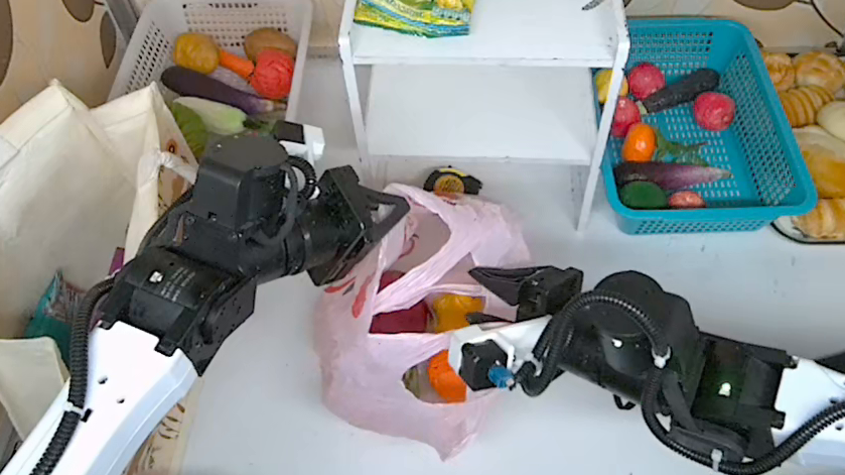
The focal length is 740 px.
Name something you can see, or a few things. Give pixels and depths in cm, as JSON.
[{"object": "white two-tier shelf", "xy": [514, 92], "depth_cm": 96.2}, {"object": "brown potato", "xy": [191, 53], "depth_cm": 113.9}, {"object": "red tomato", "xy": [273, 72], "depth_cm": 109.1}, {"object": "purple eggplant", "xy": [183, 82], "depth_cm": 113.6}, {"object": "white plastic vegetable basket", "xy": [146, 56], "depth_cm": 111.5}]
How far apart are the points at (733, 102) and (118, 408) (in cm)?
91.5
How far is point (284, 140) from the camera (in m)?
0.67
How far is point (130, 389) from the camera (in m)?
0.46
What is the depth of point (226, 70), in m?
1.21
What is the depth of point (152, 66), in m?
1.12
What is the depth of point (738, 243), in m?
0.99
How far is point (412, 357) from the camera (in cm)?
64.1
